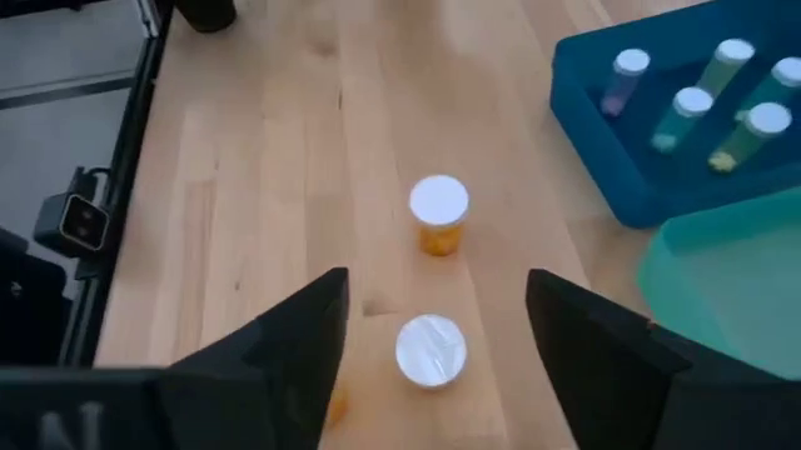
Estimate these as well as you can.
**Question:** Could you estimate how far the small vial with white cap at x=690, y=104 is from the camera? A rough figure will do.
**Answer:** About 338 mm

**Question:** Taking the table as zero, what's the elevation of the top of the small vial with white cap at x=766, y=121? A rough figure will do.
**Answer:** About 67 mm

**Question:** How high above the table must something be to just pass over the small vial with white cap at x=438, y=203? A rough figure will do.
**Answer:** About 66 mm

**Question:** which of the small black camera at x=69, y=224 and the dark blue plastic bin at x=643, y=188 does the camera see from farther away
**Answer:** The small black camera

